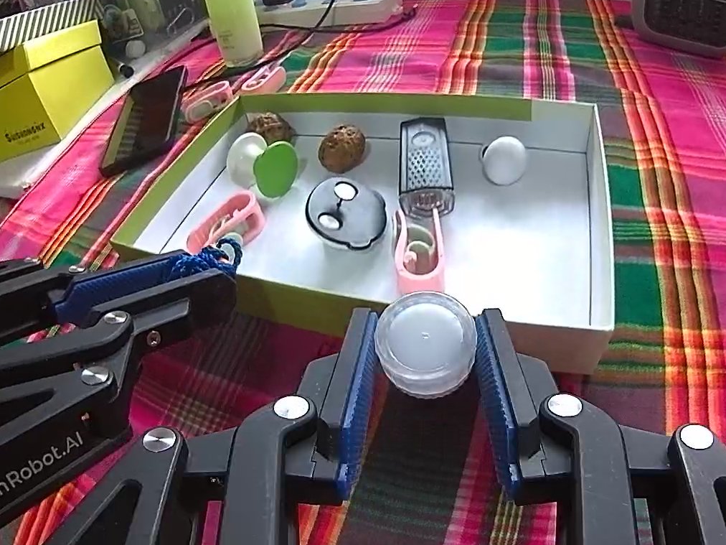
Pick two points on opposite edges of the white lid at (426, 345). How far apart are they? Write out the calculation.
Physical size ≈ 3.0 cm
Endpoints: (426, 291), (426, 398)
Size in the image = 398 - 291 = 107 px
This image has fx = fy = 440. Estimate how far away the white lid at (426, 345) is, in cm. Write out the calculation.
Distance from the camera = focal length * physical size / size in the image = 440 * 3.0 / 107 = 12.3 cm
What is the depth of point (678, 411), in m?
0.140
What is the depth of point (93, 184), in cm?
30.0
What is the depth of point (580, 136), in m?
0.246
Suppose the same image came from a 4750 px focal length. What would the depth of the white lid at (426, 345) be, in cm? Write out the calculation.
Distance from the camera = focal length * physical size / size in the image = 4750 * 3.0 / 107 = 133.2 cm
